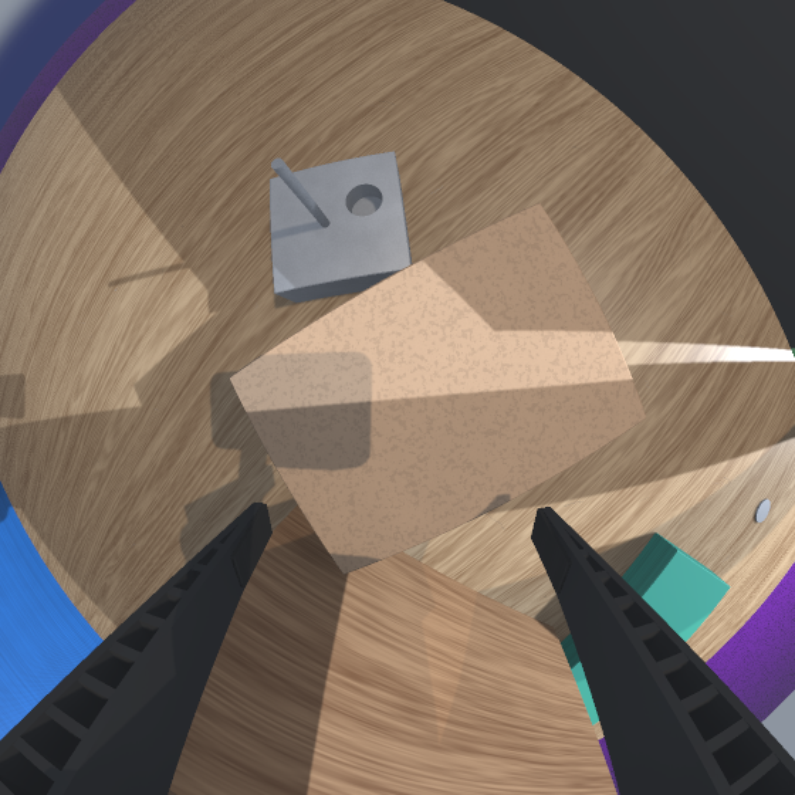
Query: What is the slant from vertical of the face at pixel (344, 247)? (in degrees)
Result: 90
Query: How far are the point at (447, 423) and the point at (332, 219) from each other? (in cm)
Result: 11.7
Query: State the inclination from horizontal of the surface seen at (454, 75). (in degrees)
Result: 0
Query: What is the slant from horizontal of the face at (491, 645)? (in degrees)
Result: 90
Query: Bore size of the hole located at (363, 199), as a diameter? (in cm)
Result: 1.9
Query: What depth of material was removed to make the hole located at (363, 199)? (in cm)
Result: 1.5
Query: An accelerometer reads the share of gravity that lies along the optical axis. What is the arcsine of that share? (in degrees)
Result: 82
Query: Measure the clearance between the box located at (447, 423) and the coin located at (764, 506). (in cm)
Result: 21.6
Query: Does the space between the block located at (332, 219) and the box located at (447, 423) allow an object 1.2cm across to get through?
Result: No.
